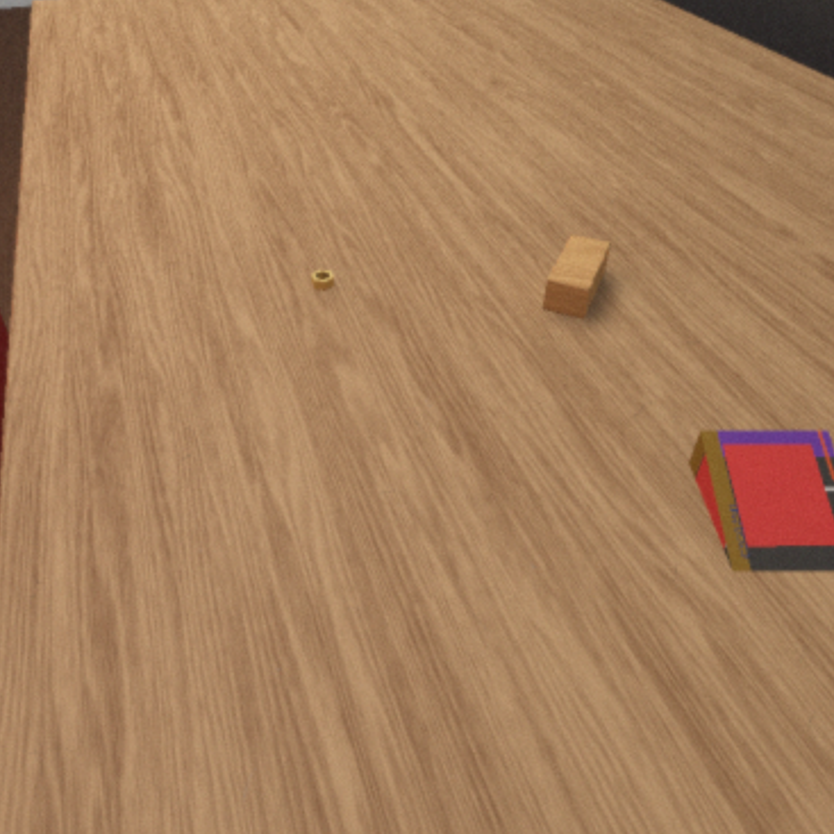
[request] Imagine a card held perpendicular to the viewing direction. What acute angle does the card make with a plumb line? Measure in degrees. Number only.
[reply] 42
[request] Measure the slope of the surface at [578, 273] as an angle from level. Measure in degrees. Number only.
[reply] 1
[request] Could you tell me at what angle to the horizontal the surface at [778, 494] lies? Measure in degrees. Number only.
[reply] 19
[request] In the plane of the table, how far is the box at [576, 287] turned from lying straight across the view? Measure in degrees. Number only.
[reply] 68
